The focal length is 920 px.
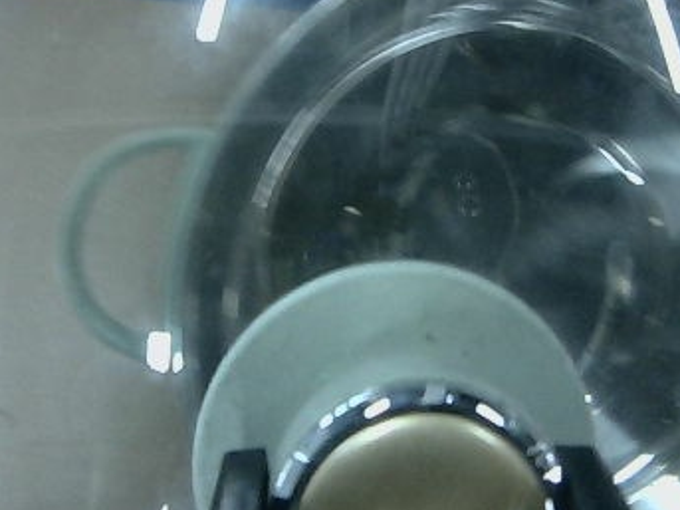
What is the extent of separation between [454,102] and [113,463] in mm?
267

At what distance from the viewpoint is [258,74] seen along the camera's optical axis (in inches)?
8.35

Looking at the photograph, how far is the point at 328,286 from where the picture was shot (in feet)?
0.527

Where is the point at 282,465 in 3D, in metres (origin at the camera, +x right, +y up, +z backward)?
(-0.009, -0.032, -0.145)

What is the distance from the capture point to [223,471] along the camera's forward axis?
15.0 cm

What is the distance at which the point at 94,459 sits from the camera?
1.351 ft

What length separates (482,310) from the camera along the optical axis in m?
0.161

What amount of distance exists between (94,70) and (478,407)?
27.8 cm

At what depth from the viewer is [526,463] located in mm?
138

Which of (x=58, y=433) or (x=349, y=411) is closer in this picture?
(x=349, y=411)

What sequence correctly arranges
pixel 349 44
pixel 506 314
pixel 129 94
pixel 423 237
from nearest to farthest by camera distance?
pixel 506 314 → pixel 349 44 → pixel 423 237 → pixel 129 94

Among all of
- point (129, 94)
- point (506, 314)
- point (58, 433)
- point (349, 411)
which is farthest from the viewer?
point (58, 433)

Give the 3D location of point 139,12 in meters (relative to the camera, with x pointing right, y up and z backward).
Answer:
(-0.080, 0.097, -0.359)

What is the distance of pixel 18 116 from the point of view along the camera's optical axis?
376 millimetres

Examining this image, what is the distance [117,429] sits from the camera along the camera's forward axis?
409 millimetres

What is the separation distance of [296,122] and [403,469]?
0.103 metres

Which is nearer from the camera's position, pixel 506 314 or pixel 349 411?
pixel 349 411

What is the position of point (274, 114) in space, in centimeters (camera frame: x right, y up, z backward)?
(-1.6, 3.3, -21.5)

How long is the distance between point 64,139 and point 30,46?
4.0cm

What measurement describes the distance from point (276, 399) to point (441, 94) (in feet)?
0.298

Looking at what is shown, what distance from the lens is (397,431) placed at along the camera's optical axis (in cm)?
13.7

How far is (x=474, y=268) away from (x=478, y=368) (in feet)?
0.212

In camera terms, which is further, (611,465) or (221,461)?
(611,465)
